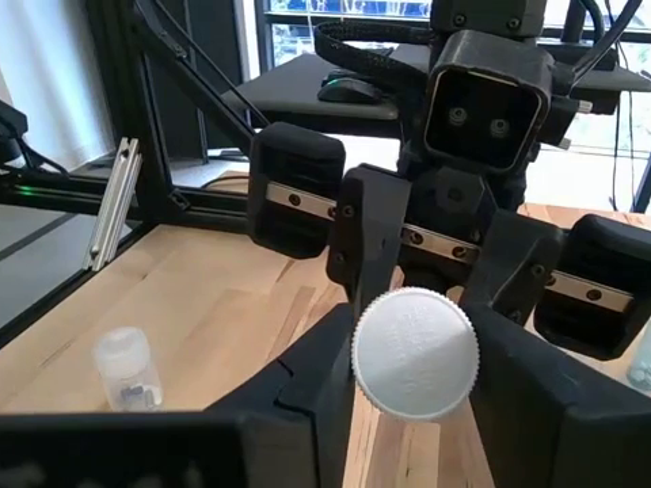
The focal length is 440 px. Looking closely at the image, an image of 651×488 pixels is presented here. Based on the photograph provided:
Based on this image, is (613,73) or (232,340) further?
(613,73)

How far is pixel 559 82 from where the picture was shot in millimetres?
175

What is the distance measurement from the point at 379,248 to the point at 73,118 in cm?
330.6

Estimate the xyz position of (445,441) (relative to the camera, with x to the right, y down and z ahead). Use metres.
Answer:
(0.083, 0.136, 0.295)

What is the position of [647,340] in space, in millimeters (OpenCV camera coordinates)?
(248, 75, 312)

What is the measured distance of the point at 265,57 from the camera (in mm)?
3438

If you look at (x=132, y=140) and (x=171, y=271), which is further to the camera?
(x=132, y=140)

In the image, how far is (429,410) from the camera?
0.278ft

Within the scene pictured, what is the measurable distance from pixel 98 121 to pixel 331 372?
3485mm

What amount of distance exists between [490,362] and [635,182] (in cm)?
312.9

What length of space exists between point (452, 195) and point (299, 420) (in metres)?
0.152

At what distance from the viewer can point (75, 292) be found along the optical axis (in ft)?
1.496

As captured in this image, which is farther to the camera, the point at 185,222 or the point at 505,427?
the point at 185,222

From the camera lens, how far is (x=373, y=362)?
0.288 ft

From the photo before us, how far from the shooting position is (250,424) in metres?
0.038

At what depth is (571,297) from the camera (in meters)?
0.186

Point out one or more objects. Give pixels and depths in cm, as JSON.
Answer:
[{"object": "white cap", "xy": [417, 353], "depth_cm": 8.7}]

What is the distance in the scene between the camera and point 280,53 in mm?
3467
